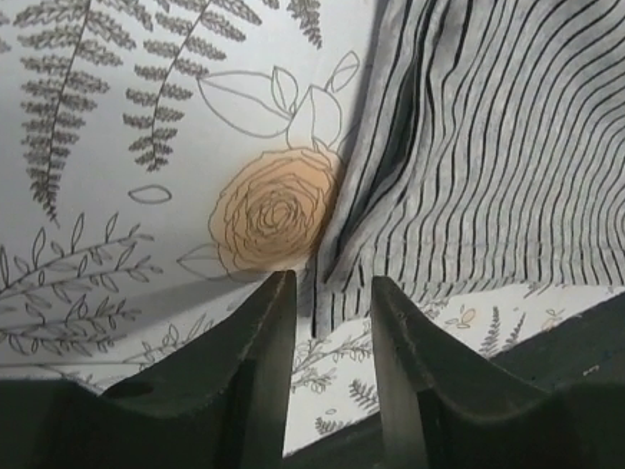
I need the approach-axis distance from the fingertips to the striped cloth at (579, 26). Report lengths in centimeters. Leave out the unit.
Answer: 5.1
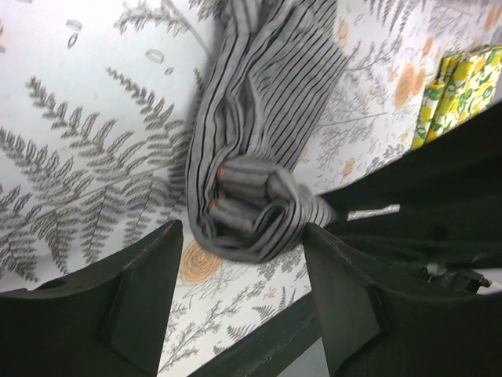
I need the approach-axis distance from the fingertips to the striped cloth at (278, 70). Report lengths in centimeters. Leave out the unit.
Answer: 8.2
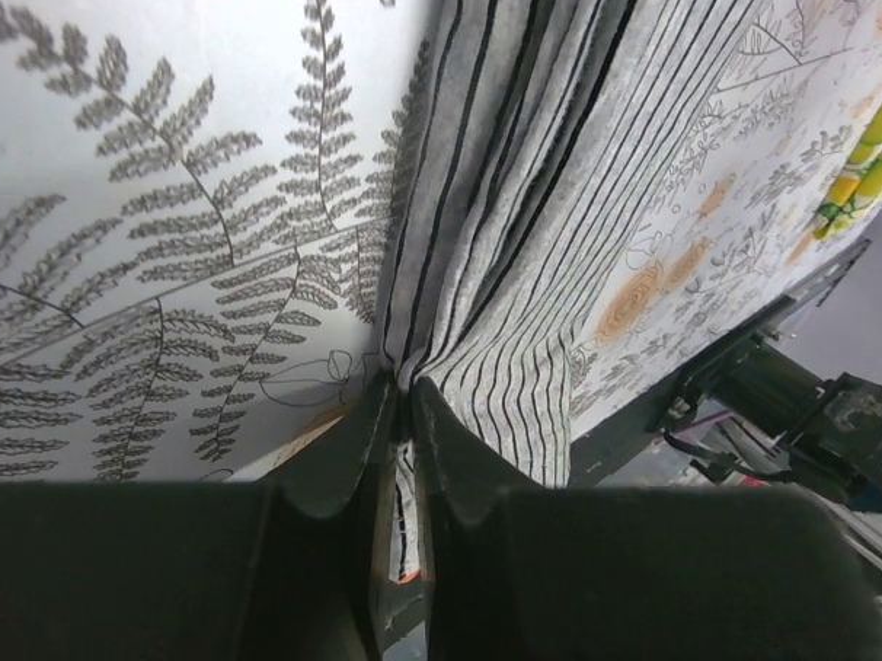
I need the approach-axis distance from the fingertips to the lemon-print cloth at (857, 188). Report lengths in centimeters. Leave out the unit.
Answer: 20.3
